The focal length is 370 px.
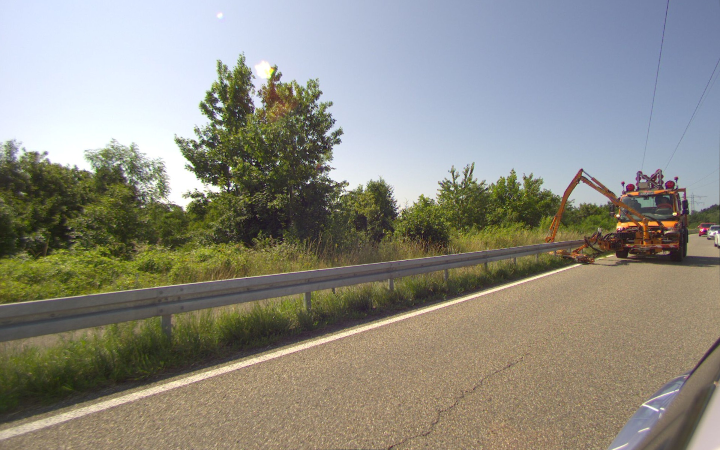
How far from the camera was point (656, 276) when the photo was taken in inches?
407

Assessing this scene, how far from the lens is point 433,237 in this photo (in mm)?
14900

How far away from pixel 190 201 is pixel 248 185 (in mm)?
6900

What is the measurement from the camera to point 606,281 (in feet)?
30.5

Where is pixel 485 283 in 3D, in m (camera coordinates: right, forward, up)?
(3.01, 8.63, -1.40)

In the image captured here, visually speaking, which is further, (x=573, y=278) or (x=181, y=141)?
(x=181, y=141)

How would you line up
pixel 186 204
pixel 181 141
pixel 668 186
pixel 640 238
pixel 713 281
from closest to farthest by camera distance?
1. pixel 713 281
2. pixel 640 238
3. pixel 668 186
4. pixel 181 141
5. pixel 186 204

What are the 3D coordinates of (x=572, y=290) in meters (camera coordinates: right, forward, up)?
(4.77, 8.16, -1.47)

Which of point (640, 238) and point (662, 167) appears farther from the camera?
point (662, 167)

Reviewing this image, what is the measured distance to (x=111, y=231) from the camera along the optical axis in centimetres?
1218

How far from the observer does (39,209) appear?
12333 millimetres

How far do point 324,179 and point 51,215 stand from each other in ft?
34.4

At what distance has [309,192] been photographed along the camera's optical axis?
1567 centimetres

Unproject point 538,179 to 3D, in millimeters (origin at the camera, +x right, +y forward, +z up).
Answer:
(17790, 36170, 3830)

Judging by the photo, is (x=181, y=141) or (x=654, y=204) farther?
(x=181, y=141)

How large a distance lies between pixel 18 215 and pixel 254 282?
367 inches

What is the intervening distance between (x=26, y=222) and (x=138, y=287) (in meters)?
7.15

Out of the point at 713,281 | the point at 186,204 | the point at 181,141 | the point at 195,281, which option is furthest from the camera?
the point at 186,204

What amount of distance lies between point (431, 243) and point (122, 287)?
1069 cm

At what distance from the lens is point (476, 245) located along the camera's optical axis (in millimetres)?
17969

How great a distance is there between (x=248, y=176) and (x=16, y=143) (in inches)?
348

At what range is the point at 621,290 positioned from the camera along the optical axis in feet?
26.9

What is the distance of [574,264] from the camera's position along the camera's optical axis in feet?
41.6
